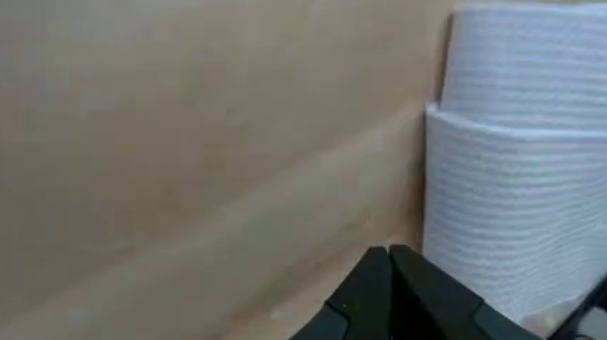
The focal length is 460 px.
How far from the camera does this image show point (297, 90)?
108mm

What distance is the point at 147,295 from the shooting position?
102mm

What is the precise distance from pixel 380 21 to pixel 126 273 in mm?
84

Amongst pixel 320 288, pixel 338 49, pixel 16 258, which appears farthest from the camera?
pixel 320 288

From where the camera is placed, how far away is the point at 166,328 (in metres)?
0.107

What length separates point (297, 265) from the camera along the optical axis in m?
0.124

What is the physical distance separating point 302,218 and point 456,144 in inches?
2.00

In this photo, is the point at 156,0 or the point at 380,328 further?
the point at 156,0

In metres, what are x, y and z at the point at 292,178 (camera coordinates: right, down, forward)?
(-0.003, 0.002, 0.114)

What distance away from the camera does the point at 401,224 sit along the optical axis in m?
0.144

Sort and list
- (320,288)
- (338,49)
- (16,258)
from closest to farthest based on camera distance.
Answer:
(16,258) < (338,49) < (320,288)

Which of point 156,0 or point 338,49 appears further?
point 338,49

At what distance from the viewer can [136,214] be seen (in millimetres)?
95

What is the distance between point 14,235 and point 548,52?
0.470 feet

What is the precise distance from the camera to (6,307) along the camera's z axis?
86mm

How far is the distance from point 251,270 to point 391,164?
51mm

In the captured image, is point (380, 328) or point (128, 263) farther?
point (128, 263)

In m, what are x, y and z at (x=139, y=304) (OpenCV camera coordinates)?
(-0.036, 0.030, 0.101)

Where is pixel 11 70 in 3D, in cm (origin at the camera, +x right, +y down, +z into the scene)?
(-4.6, -1.6, 7.7)

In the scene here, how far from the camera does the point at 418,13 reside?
0.122 m

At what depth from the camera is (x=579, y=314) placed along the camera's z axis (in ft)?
0.883

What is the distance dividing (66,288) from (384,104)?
87 millimetres

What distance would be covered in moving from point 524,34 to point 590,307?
23.2cm
